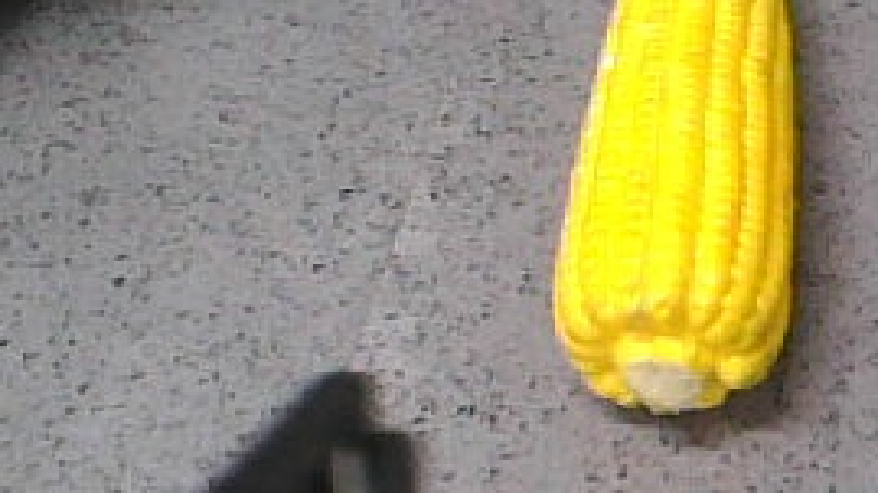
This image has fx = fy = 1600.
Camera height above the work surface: 295 millimeters
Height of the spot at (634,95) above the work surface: 43 millimeters
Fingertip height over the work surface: 195 millimeters
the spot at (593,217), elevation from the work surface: 41 millimeters
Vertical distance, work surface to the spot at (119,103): 0 millimeters
